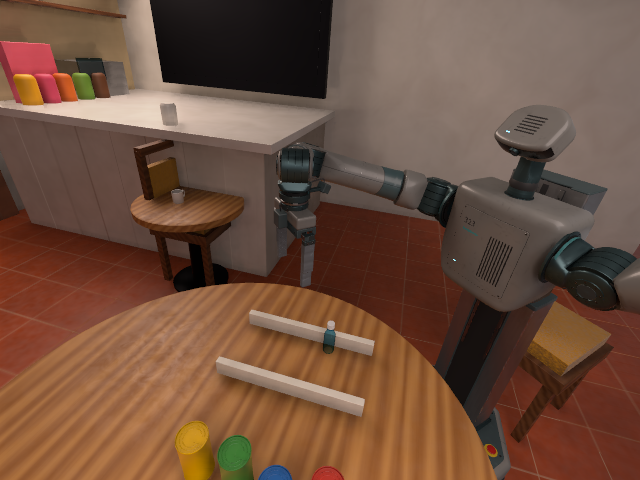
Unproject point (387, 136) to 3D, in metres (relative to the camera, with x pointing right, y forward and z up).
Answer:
(0.712, 3.347, 1.091)

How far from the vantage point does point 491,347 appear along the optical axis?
111.3 cm

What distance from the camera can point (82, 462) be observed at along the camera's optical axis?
66.2cm

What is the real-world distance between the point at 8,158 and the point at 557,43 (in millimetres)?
4701

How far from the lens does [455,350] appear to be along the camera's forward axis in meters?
1.259

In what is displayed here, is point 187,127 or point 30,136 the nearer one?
point 187,127

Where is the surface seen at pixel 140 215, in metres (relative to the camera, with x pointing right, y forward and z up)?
(-1.067, 1.887, 0.146)

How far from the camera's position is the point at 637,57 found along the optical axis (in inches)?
100.46

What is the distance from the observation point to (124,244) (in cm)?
278.8

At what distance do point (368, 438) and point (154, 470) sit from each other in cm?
46.5

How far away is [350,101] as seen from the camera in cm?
328.4

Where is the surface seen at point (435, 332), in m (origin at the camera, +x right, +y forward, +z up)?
(0.771, 2.119, -0.617)

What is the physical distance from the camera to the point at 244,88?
10.816 ft

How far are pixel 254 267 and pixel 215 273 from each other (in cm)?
29.8

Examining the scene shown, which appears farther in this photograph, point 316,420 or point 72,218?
point 72,218

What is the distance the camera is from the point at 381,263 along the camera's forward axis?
2.799 m

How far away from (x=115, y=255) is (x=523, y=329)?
2.859m

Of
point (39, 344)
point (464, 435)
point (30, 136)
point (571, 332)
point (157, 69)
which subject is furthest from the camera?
point (157, 69)

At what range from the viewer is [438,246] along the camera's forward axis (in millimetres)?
3130

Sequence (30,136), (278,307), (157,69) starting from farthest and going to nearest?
1. (157,69)
2. (30,136)
3. (278,307)

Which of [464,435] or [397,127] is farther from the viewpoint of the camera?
[397,127]

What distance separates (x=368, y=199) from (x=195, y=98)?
220.6 centimetres

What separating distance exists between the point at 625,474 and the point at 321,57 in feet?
11.303
